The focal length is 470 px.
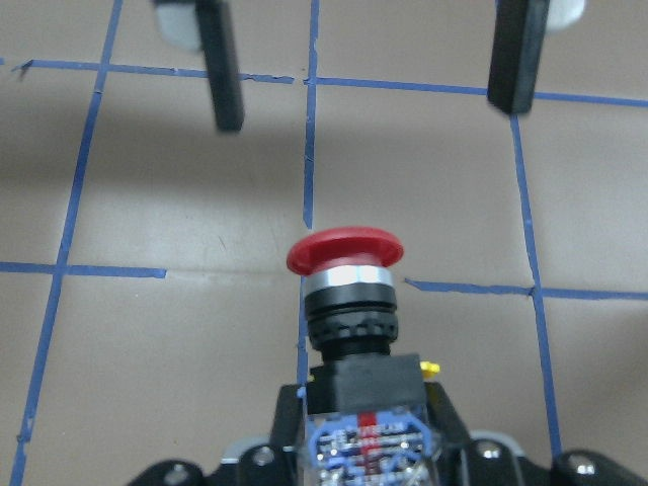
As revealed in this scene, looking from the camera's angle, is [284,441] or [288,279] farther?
[288,279]

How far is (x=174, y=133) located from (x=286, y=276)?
204 mm

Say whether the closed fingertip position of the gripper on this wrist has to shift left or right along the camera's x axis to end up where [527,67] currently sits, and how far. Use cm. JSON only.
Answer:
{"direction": "right", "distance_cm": 4.8}

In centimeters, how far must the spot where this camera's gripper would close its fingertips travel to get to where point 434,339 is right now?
32.1

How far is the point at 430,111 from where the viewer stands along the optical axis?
0.552m

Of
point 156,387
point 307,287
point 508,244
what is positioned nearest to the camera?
point 307,287

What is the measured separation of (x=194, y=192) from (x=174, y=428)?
231 mm

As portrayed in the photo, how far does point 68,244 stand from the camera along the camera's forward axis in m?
0.466

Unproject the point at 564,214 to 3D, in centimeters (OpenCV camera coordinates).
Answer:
(26.4, -3.2, 52.2)

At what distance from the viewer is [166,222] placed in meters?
0.482

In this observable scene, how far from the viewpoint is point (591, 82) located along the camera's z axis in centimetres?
58.6

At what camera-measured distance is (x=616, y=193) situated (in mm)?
536

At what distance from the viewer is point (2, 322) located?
0.437 m

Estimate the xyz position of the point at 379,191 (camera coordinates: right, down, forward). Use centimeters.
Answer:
(5.8, -5.6, 51.2)

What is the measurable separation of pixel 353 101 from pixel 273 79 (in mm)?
97

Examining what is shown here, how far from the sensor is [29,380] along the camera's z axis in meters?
0.423

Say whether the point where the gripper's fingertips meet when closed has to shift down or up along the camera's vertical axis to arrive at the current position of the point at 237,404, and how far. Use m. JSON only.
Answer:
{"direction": "down", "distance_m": 0.090}

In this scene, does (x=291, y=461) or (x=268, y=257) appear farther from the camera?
(x=268, y=257)

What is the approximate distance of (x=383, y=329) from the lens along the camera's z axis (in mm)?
148

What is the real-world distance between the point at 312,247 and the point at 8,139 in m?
0.487

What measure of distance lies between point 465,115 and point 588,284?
231 mm

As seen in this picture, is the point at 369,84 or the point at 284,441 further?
the point at 369,84

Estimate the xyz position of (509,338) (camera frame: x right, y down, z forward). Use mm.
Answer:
(183, 95, 470)

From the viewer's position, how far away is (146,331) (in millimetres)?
445

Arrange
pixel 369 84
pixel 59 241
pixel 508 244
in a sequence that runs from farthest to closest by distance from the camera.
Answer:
pixel 369 84 > pixel 508 244 > pixel 59 241

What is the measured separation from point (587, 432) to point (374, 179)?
0.326 metres

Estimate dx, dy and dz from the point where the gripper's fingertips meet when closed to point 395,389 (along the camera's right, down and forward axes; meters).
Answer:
(0.008, -0.015, -0.024)
